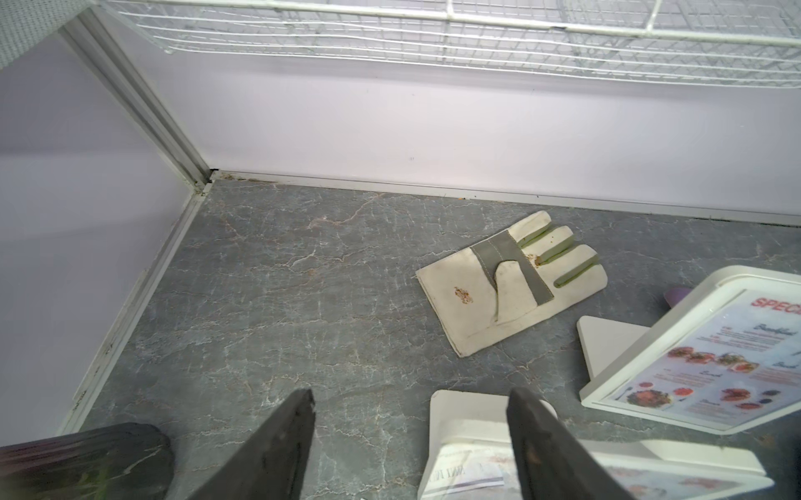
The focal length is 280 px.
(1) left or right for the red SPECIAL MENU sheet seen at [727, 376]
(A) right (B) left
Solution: (A) right
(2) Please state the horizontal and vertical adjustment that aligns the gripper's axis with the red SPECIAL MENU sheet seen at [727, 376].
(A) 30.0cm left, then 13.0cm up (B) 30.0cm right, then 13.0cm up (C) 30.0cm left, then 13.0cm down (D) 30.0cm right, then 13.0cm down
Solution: (D) 30.0cm right, then 13.0cm down
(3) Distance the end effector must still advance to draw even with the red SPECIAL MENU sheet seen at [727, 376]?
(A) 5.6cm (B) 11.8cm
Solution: (B) 11.8cm
